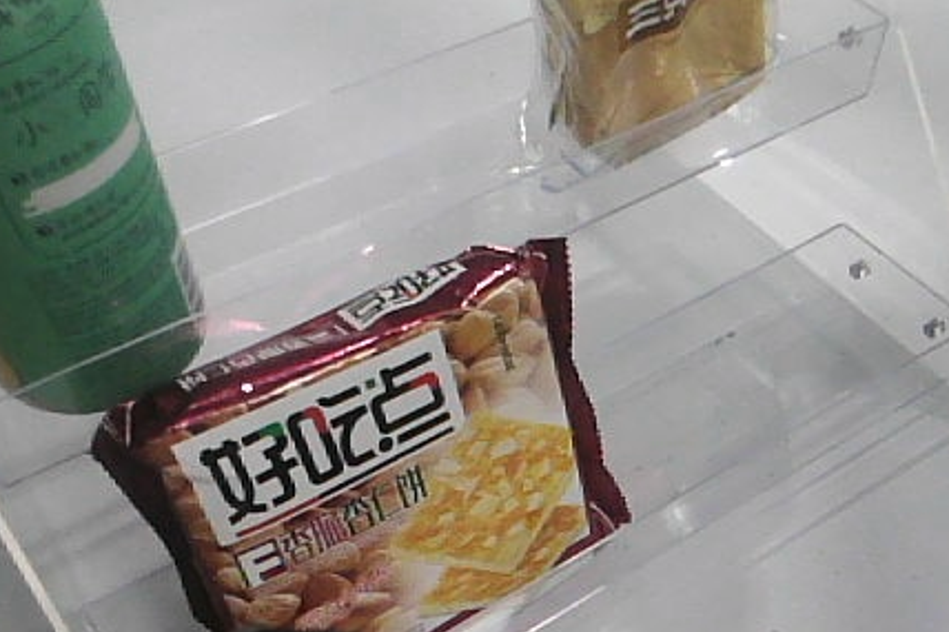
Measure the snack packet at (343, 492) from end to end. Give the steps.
Physical span ≈ 13.5 cm
Edge pixels: (177, 568), (579, 385)
Apparent span = sqrt((579 - 177)^2 + (568 - 385)^2) = 442 px
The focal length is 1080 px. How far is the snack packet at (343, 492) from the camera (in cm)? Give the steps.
Distance = focal length * physical span / apparent span = 1080 * 13.5 / 442 = 33.0 cm
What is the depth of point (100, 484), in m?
0.430
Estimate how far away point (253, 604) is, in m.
0.317
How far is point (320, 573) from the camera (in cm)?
32.4
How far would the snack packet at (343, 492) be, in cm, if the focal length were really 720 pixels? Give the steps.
Distance = focal length * physical span / apparent span = 720 * 13.5 / 442 = 22.0 cm
